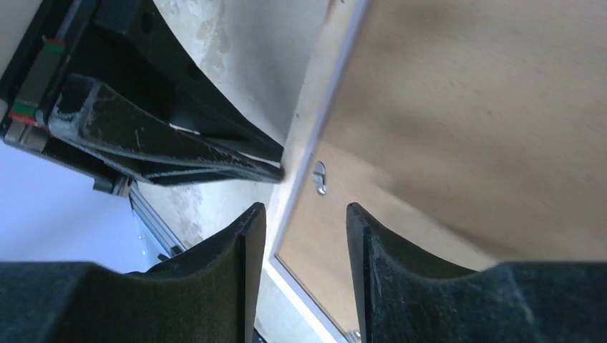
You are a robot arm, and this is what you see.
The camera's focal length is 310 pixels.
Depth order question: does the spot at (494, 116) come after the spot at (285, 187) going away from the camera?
No.
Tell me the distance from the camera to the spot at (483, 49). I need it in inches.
It's roughly 4.4 inches from the lens.
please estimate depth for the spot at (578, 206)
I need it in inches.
It's 4.2 inches away.
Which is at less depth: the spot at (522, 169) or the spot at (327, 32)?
The spot at (522, 169) is in front.
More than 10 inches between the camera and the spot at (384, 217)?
No.
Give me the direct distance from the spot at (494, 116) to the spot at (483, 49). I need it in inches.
Around 1.0 inches, point to point.
